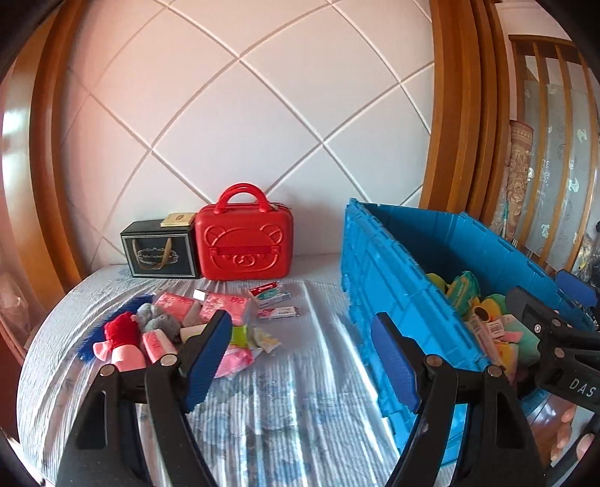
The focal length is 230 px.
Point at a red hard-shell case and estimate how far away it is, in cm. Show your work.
Location: (244, 241)
Edge pixels: (195, 233), (293, 229)
Size in the image = √((293 - 195)² + (233 - 229)²) = 98 px
Real size ≈ 28.6 cm
Distance = focal length · real size / size in the image = 230 · 28.6 / 98 = 67.1 cm
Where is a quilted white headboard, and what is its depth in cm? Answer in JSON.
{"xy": [307, 100], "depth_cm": 63.9}
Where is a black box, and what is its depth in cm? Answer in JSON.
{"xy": [146, 241], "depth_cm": 62.6}
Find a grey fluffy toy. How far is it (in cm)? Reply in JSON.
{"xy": [150, 318], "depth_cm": 45.0}
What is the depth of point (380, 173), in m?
0.813
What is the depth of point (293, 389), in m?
0.414
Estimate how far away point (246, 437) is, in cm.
30.7
